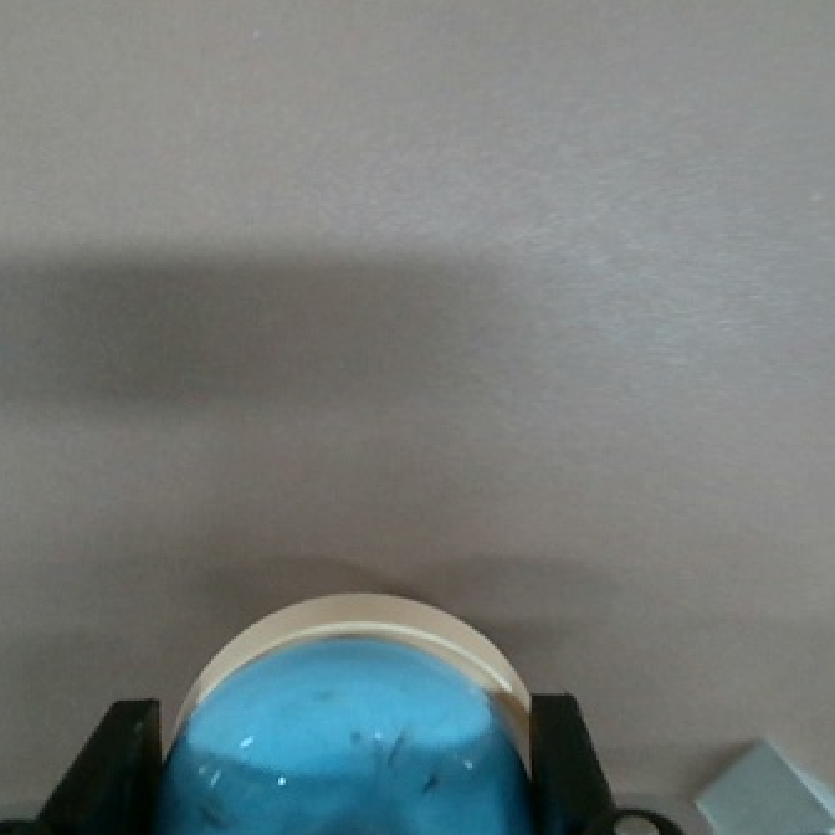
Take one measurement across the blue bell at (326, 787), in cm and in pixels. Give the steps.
True size: about 5.2 cm
Endpoints: (162, 787), (530, 787)
Size in pixels = 530 - 162 = 368 px
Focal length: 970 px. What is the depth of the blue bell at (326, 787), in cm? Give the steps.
Distance from the camera = focal length * true size / size in pixels = 970 * 5.2 / 368 = 13.7 cm
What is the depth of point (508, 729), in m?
0.142
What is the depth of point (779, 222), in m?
0.183
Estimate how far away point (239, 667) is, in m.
0.145
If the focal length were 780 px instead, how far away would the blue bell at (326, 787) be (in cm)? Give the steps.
Distance from the camera = focal length * true size / size in pixels = 780 * 5.2 / 368 = 11.0 cm
